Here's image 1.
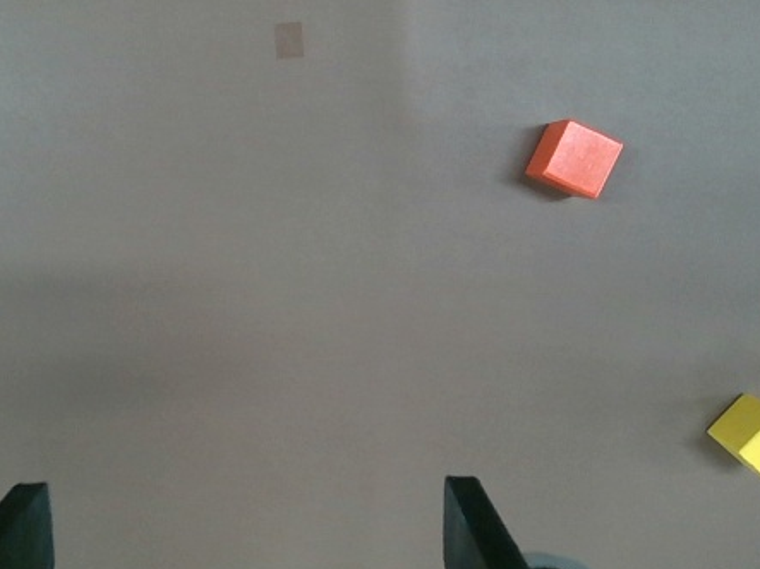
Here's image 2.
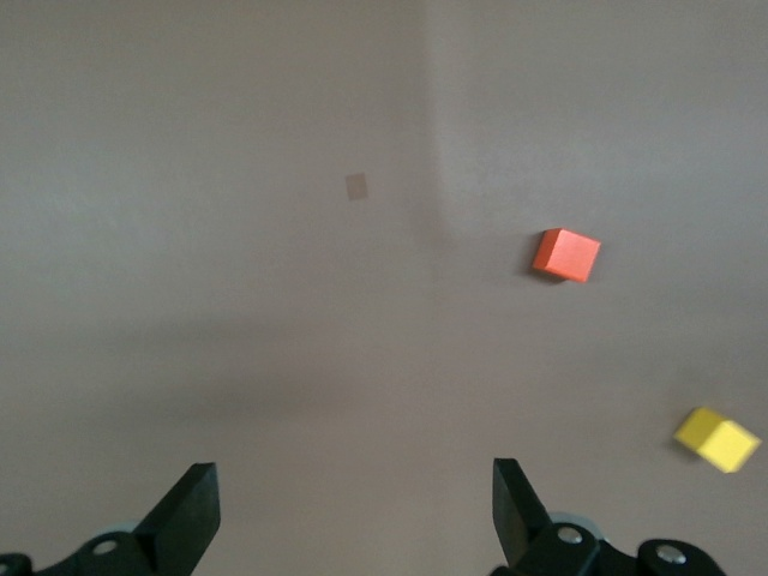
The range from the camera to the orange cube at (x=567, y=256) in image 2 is 52 centimeters.
